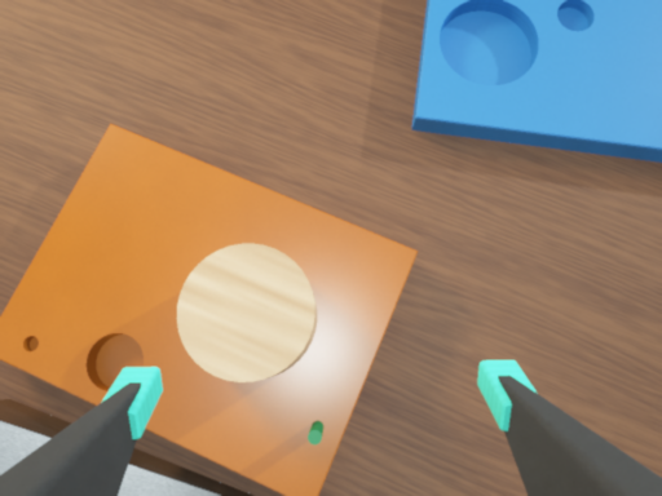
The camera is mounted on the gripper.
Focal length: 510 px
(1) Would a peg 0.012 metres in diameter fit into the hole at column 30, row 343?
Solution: no
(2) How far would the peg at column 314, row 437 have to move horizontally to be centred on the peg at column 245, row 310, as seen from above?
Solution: 0.046 metres
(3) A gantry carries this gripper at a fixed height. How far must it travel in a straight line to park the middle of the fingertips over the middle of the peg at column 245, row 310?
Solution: 0.033 metres
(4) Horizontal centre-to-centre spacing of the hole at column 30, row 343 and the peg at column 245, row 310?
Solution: 0.085 metres
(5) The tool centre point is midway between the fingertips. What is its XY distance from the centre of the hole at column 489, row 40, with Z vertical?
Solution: 0.157 metres
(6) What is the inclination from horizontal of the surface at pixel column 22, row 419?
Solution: 90 degrees
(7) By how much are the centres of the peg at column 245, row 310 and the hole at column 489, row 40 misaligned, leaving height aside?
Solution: 0.155 metres
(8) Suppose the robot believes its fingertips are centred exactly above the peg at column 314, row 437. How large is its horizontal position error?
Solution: 0.020 metres
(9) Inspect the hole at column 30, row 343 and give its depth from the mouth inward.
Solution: 0.004 metres
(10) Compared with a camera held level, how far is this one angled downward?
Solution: 78 degrees
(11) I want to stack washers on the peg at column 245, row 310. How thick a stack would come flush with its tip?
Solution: 0.023 metres
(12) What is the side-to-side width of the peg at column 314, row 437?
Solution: 0.004 metres
